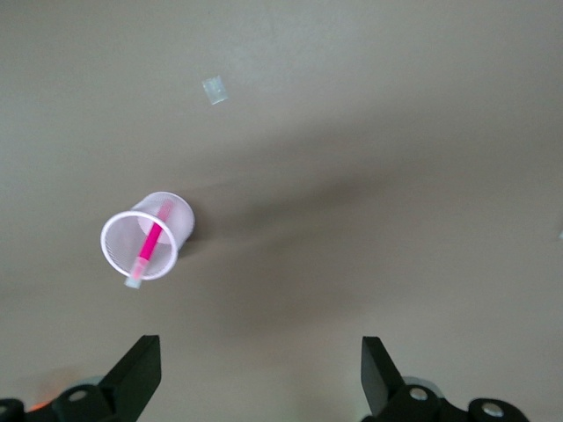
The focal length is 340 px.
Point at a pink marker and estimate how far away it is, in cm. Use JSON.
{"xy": [134, 280], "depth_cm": 41.4}
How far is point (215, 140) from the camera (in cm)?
45.7
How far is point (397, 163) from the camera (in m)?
0.466
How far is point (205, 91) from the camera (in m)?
0.435
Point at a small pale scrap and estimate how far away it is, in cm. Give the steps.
Position in the image: (214, 87)
Edges: (210, 79), (220, 101)
Size in pixels = sqrt((220 - 210)^2 + (101 - 79)^2) = 24 px
True size ≈ 3.0 cm
Depth = focal length * true size / size in pixels = 340 * 3.0 / 24 = 42.5 cm
